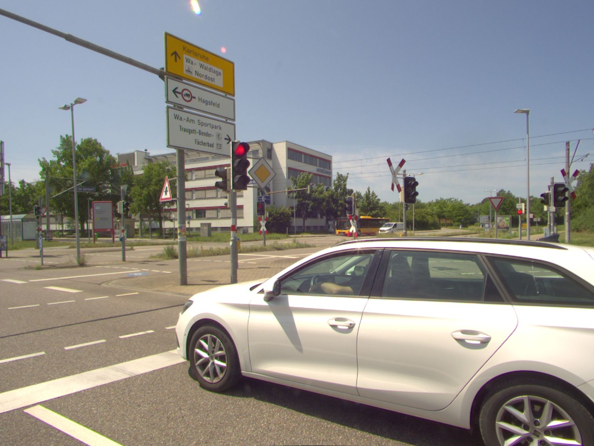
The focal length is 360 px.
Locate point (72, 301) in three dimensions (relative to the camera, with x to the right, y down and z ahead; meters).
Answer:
(-4.91, 1.66, 8.15)

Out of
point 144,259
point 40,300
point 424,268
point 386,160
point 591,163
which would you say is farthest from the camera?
point 591,163

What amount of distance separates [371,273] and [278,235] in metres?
44.9

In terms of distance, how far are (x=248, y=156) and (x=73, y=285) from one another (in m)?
6.50

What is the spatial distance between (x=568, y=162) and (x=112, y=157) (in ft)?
201

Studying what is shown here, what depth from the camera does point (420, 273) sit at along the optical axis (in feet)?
11.1

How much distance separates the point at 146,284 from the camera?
10653 millimetres

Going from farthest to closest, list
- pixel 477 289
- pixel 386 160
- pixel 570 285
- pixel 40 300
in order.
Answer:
pixel 386 160 > pixel 40 300 > pixel 477 289 > pixel 570 285

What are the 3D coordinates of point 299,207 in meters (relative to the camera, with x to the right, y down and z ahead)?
(0.39, -2.38, 58.34)

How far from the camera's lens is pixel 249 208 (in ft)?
186

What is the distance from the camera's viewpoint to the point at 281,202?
61.8m

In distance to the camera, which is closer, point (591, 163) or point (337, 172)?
point (591, 163)

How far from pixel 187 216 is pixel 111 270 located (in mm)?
42423

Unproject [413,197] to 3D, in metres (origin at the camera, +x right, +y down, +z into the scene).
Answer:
(4.51, -0.93, 13.89)

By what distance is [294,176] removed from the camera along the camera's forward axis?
2508 inches

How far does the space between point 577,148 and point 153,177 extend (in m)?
45.5

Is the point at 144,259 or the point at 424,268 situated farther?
the point at 144,259

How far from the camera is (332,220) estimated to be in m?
60.8

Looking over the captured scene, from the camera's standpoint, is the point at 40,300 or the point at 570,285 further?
the point at 40,300

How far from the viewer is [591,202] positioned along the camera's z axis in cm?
4253

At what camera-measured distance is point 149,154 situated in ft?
242

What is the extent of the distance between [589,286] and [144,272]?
1392 centimetres

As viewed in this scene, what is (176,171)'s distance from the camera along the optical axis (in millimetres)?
49692
